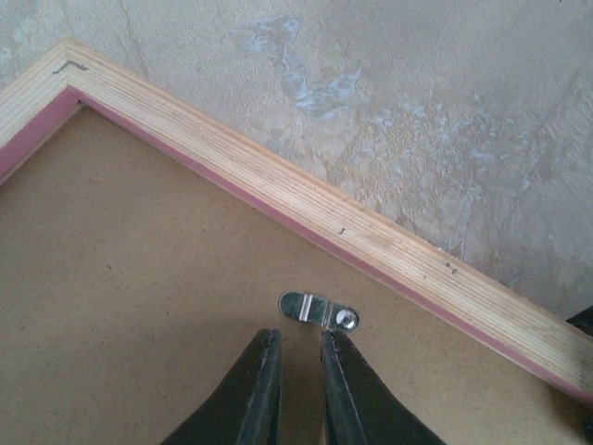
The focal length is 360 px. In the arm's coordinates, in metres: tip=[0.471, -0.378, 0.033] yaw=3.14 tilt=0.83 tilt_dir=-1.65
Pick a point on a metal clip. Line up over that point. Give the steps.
Metal clip: pixel (319, 310)
Where the gripper would land: (300, 353)
Gap right in the image ~ 0.006 m
Gap up in the image ~ 0.012 m
Image right, in the arm's axes = (cos(yaw), sin(yaw)) = (cos(3.14), sin(3.14)) = (-1.000, 0.002)
Image up, in the arm's axes = (-sin(yaw), cos(yaw)) = (-0.002, -1.000)
Move = gap right * image right + gap up * image up = 0.006 * (-1.000, 0.002) + 0.012 * (-0.002, -1.000) = (-0.006, -0.012) m
Target = tip + move = (0.471, -0.378) + (-0.006, -0.012) = (0.465, -0.390) m
Length of the move = sqrt((-0.006)**2 + (-0.012)**2) = 0.013 m
Already lined up (within 0.02 m)? 0.013 < 0.02, so yes
